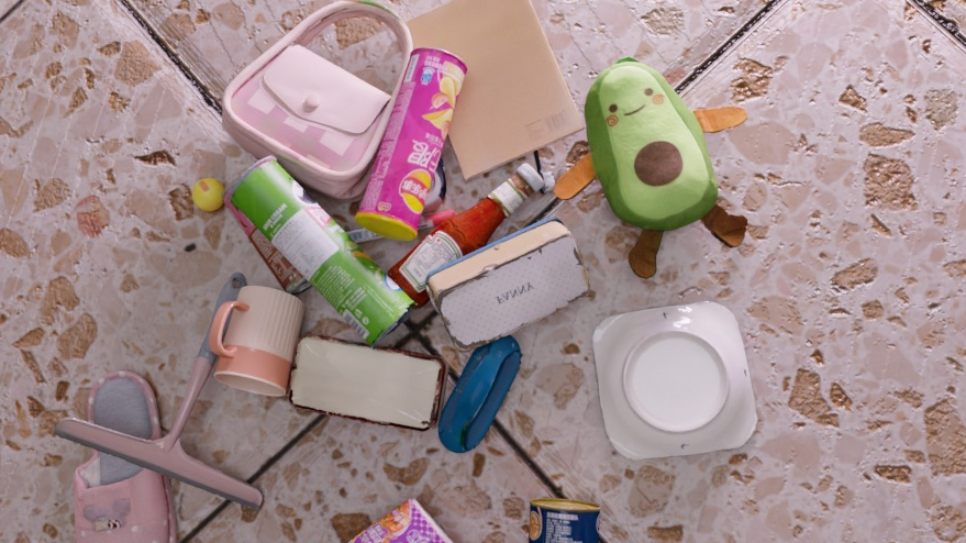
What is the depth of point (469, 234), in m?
1.113
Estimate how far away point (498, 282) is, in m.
1.073
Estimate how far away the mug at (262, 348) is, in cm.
113.1
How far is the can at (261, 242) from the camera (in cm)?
118.1
